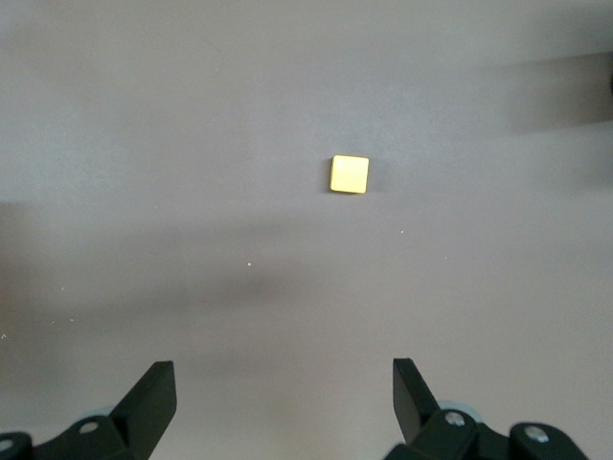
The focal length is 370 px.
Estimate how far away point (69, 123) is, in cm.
56.5
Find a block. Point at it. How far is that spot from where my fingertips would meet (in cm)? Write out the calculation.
Where the fingertips would meet: at (284, 366), depth ~ 16.4 cm
Block: at (350, 170), depth ~ 52.4 cm
Forward = object depth - fingertip depth = 52.4 - 16.4 = 36.0 cm
Right of the fingertips ~ 6.9 cm
Down from the fingertips ~ -14.6 cm
Distance = sqrt(forward**2 + right**2 + down**2) = sqrt(36.0**2 + 6.9**2 + (-14.6)**2) = 39.5 cm
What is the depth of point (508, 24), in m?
0.53
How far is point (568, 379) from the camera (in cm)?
61.5
